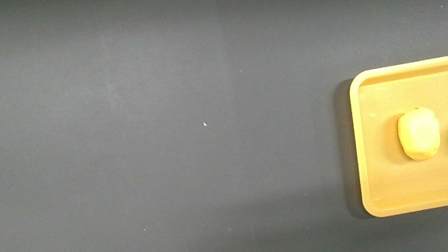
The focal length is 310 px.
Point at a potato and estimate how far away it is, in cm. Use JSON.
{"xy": [419, 133], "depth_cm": 52.0}
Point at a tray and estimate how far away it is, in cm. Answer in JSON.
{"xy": [381, 176], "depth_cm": 57.0}
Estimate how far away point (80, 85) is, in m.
0.55
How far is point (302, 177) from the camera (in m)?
0.57
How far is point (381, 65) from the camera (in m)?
0.55
